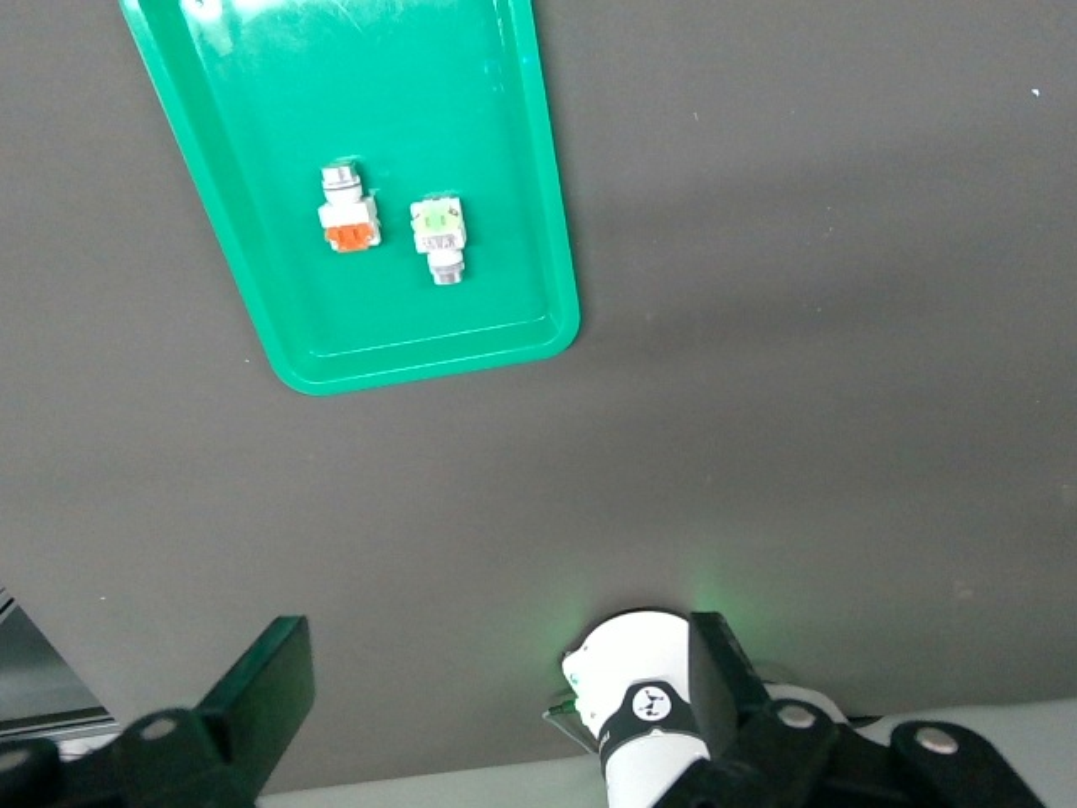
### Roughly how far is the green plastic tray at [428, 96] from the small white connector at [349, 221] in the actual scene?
~10.9 centimeters

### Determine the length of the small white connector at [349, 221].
~6.7 centimeters

